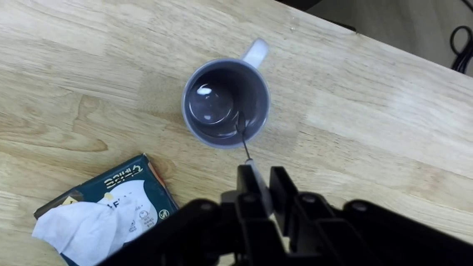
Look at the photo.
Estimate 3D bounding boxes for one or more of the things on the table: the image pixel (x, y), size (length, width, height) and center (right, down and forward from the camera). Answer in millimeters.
gray mug: [221, 93]; [102, 83, 126]; [-21, -44, 350] mm

